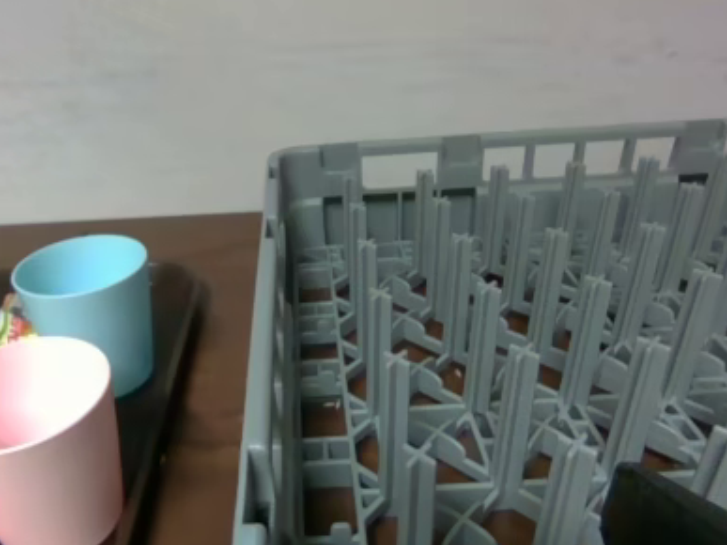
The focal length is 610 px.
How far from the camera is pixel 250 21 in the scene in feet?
1.76

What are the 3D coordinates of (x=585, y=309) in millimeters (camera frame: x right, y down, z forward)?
(111, 19, 321)

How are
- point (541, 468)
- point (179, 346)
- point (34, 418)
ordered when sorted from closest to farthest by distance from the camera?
point (34, 418)
point (541, 468)
point (179, 346)

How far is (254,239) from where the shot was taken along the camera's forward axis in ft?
1.86

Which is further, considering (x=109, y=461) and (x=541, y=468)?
(x=541, y=468)

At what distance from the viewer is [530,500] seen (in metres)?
0.28

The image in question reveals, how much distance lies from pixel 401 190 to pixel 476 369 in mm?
210

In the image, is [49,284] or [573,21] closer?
[49,284]

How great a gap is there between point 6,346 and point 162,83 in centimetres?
36.0

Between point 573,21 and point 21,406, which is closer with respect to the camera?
point 21,406

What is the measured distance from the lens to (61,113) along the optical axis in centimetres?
56.1

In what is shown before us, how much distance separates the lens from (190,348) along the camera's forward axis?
1.357 feet

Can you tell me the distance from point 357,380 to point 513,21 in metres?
0.36

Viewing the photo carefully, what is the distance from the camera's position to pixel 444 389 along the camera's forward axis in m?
0.35

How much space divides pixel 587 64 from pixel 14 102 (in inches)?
21.00

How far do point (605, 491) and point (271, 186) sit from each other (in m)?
0.33

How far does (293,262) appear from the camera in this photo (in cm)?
47.5

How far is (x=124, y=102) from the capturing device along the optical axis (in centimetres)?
56.0

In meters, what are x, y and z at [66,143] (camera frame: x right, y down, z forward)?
(-0.292, -0.127, 0.574)

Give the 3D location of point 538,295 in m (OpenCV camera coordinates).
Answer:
(0.104, 0.014, 0.381)

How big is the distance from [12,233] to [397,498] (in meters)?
0.50

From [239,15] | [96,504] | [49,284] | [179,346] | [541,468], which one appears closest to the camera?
[96,504]

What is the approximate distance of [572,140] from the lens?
489mm
